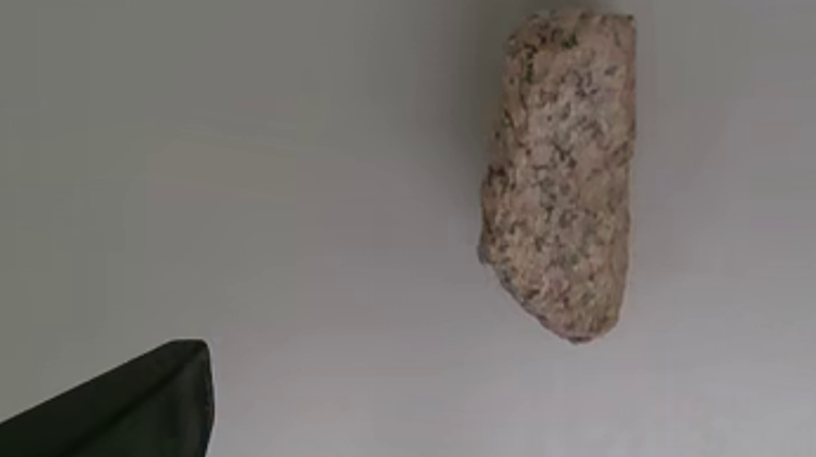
Estimate the actual length of the rock. Give it in centimetres.
5.8 cm

